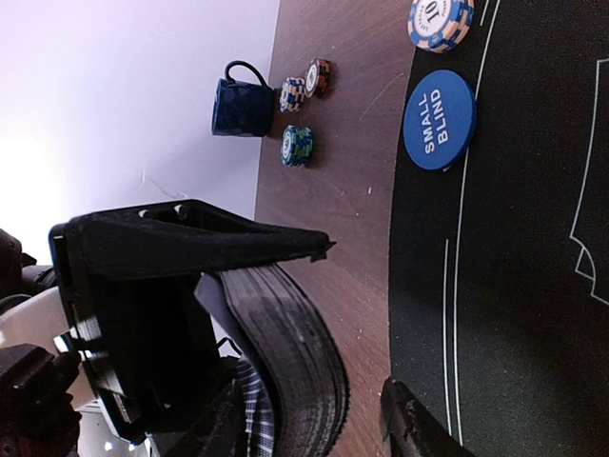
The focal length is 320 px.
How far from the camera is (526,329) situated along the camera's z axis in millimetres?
93

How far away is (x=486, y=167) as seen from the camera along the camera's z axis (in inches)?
4.52

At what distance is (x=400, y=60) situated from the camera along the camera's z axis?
17.3 centimetres

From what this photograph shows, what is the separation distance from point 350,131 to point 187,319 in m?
0.17

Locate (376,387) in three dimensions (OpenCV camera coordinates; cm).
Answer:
(4.3, 10.3, 18.5)

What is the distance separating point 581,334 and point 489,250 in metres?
0.05

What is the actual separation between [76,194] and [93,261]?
558 millimetres

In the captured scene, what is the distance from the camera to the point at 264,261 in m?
0.09

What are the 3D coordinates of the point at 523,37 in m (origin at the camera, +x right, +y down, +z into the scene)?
(0.082, -0.072, 0.090)

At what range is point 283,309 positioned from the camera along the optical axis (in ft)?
0.21

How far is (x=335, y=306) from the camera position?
0.25 meters

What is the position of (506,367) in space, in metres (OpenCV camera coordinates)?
(0.075, 0.053, 0.098)

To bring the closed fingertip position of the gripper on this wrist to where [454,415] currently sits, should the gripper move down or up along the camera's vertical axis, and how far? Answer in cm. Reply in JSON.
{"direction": "down", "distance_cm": 3.1}

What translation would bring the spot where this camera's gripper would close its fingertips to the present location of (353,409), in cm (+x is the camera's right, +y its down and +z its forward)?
(3.1, 8.1, 11.8)

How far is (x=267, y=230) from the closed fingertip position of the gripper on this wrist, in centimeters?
5.9

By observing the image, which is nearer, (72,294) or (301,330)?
(301,330)

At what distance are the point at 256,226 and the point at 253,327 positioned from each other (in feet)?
0.20

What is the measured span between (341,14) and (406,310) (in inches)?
9.94

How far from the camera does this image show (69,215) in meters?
0.51

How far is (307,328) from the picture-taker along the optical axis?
0.211 ft

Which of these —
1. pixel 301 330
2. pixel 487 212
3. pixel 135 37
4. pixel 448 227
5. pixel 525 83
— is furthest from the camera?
pixel 135 37

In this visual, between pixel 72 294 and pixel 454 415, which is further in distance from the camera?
pixel 454 415

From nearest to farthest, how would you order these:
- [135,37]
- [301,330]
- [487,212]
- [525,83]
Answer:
[301,330], [525,83], [487,212], [135,37]

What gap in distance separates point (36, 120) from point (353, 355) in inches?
25.90

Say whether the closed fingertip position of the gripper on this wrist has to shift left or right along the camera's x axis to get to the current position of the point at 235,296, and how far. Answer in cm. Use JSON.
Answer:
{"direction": "left", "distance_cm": 1.7}

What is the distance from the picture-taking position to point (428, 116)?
5.61 inches

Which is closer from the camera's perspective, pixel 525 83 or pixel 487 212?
pixel 525 83
